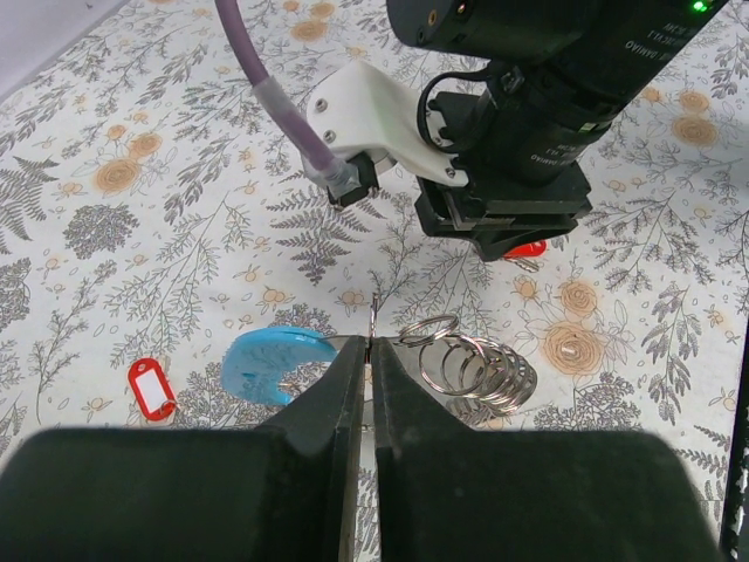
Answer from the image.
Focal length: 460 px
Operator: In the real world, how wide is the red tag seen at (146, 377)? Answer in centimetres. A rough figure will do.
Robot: ~2 centimeters.
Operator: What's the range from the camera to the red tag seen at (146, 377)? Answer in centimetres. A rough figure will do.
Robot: ~31 centimeters.
